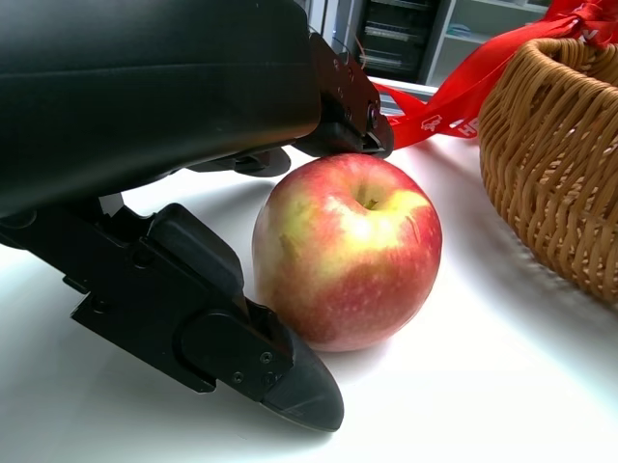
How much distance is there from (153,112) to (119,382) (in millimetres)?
96

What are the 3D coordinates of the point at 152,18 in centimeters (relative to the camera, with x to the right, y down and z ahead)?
(-2.5, -3.3, 5.9)

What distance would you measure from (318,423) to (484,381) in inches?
2.58

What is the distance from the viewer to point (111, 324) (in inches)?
3.31

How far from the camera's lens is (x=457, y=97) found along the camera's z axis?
250 millimetres

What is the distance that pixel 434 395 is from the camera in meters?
0.128

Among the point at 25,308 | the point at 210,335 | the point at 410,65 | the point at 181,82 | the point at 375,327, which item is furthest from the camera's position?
the point at 410,65

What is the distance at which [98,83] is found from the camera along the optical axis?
5.5 cm

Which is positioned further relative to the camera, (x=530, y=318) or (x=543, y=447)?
(x=530, y=318)

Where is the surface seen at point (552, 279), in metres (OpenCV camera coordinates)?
(0.118, 0.024, 0.188)

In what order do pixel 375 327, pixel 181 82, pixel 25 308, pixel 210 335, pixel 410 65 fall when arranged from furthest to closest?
pixel 410 65 > pixel 25 308 > pixel 375 327 > pixel 210 335 > pixel 181 82

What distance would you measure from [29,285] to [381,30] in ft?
11.690

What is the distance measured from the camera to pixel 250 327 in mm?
93

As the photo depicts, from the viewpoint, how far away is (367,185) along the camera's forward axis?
0.437 feet

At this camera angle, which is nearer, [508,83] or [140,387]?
[140,387]

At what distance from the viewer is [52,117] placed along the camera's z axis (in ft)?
0.173

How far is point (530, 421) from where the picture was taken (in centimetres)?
12.4

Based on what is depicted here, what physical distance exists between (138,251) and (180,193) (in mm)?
138

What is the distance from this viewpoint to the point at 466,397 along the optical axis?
128 millimetres

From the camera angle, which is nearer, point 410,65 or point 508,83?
point 508,83

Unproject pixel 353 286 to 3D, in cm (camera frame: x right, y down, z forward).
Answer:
(1.1, 1.6, 10.7)

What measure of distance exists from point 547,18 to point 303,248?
0.772 ft

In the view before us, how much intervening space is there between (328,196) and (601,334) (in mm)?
135
